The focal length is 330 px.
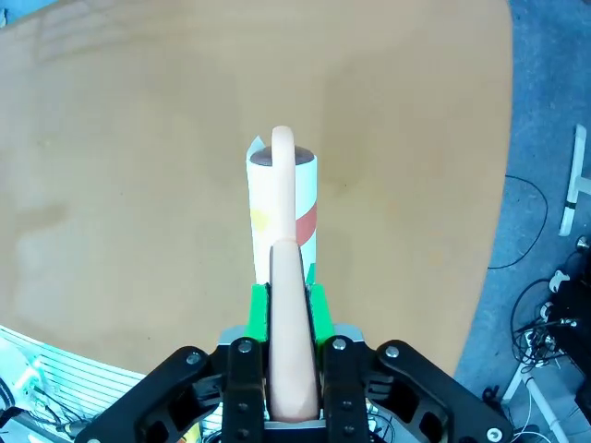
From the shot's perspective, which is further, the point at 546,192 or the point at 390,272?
the point at 546,192

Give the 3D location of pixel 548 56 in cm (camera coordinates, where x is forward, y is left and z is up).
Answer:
(86.7, -93.4, 63.4)

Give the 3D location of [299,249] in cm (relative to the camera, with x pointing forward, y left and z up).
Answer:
(16.7, -0.2, -1.1)

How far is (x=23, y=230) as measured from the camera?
16.87 inches

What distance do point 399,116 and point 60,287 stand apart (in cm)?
54.5

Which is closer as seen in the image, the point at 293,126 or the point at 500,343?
the point at 293,126

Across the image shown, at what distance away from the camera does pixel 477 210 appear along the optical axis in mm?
337

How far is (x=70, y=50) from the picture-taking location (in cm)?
34.4

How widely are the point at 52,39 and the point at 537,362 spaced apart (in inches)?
75.56

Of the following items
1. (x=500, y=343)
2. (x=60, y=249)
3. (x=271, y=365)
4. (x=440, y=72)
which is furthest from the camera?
(x=500, y=343)

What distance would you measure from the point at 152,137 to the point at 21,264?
368mm

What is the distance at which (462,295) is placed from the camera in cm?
36.3

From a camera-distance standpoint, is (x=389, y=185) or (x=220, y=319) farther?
(x=220, y=319)

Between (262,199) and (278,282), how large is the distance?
0.168ft

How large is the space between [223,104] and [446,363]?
16.46 inches

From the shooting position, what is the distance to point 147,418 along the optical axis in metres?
0.080

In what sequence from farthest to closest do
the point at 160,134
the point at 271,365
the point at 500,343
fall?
the point at 500,343 > the point at 160,134 > the point at 271,365

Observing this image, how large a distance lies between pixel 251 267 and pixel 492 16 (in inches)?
15.95

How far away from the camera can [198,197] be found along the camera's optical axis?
37.4 centimetres

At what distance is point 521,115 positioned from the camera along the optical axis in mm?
948

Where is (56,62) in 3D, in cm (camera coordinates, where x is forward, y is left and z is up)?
(34.9, 34.2, 23.7)

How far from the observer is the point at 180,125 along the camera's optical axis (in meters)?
0.356

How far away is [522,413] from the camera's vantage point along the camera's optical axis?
1.306 m
